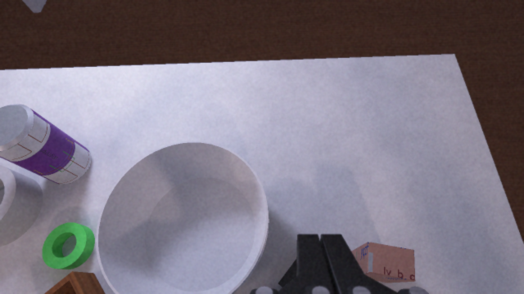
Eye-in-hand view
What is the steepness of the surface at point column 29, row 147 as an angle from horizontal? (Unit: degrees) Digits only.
90
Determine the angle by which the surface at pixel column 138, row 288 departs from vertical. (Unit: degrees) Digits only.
13
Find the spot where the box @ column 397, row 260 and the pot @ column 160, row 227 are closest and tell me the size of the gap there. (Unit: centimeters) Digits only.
10.2
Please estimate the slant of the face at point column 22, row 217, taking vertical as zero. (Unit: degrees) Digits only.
0
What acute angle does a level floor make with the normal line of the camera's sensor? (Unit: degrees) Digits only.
63
